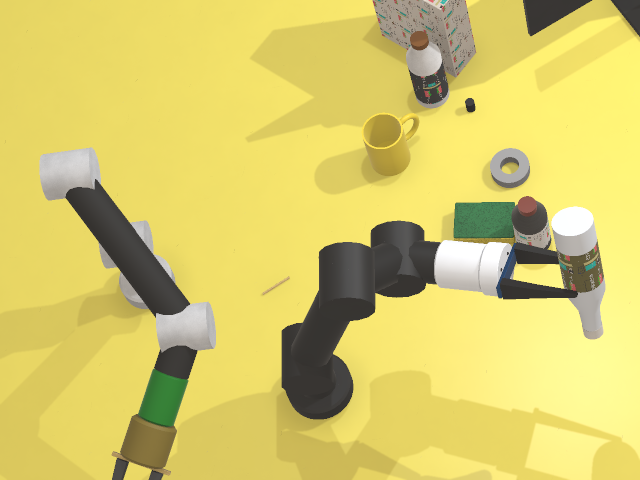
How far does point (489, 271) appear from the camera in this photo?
316.2 centimetres

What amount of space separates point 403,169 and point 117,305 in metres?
0.54

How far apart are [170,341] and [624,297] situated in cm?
79.3

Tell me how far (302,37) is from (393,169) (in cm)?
33.3

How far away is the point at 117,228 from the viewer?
124.49 inches

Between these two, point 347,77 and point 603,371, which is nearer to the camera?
point 603,371

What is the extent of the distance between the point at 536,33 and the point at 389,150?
366 mm

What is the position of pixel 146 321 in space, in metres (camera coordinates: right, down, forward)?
(-0.291, 0.137, 3.624)

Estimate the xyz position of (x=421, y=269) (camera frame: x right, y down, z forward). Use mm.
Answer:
(151, 44, 3214)

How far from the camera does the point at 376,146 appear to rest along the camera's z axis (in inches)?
145.31

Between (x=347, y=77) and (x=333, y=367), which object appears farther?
(x=347, y=77)

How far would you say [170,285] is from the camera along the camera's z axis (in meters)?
3.16

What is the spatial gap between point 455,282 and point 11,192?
0.95 m

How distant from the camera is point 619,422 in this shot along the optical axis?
11.163 feet

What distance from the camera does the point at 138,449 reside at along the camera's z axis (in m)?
3.15

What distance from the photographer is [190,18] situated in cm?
387.9

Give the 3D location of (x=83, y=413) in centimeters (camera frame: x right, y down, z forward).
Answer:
(-39.0, 28.6, 356.9)

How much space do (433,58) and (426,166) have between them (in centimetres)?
19.1

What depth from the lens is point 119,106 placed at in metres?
3.82

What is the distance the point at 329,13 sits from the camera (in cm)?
383.3
